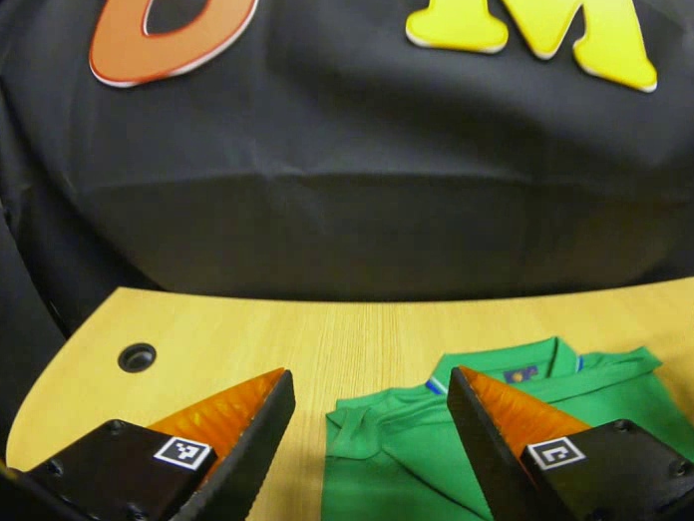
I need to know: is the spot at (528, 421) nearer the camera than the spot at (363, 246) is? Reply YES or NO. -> YES
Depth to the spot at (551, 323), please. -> 32.0 cm
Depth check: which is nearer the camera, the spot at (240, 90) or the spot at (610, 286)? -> The spot at (240, 90)
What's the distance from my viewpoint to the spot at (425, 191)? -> 32.1 cm
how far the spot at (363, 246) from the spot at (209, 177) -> 19.7 cm
